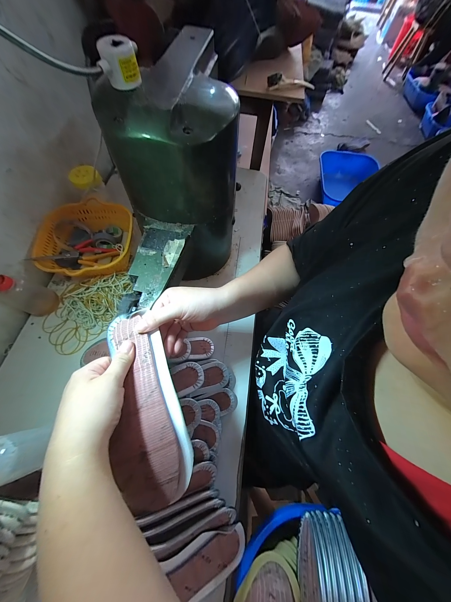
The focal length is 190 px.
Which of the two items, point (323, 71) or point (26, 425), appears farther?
point (323, 71)

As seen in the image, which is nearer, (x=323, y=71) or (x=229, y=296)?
(x=229, y=296)

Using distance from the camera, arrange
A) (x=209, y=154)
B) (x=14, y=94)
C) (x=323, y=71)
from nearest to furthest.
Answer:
(x=209, y=154) < (x=14, y=94) < (x=323, y=71)

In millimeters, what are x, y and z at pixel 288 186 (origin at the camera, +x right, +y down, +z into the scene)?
(552, -997, 1684)

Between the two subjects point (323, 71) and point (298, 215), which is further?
point (323, 71)

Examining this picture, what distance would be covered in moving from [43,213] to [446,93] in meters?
2.91

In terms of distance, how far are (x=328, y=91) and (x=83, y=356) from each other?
2.92m

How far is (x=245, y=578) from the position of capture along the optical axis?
0.30 meters

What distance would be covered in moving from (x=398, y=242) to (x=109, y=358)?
1.094 ft

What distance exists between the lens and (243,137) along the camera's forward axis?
1.07 meters

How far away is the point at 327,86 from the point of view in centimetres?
187.6

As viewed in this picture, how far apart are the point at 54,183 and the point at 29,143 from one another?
73 mm

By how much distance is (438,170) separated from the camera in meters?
0.15

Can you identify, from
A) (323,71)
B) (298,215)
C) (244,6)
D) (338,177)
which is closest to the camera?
(244,6)

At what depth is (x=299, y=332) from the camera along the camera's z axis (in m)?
0.25

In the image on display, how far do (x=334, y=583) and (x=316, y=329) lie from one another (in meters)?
0.34

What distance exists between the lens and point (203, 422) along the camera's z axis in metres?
0.36

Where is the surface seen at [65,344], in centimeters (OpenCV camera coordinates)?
(-35.1, 9.5, 42.2)

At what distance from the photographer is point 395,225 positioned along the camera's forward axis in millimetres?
171

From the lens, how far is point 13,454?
0.789 feet

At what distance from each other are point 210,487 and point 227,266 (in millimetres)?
460

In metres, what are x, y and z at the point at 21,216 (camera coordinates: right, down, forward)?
(-0.443, -0.183, 0.417)

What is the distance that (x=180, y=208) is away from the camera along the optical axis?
318 millimetres
